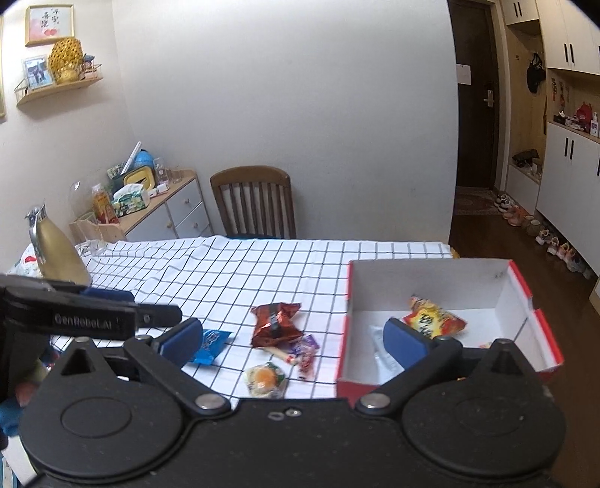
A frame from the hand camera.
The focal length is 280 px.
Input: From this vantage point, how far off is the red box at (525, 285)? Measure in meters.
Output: Approx. 0.301 meters.
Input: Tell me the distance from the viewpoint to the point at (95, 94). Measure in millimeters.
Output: Approx. 918 millimeters.
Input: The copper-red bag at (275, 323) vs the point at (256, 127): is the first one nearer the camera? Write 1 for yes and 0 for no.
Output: 1
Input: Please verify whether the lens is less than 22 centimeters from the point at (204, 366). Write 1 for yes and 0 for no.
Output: 0
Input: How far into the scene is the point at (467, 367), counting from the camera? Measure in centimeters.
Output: Approx. 7.6 centimeters.
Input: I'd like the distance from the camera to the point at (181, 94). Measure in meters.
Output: Approx. 1.106 meters.
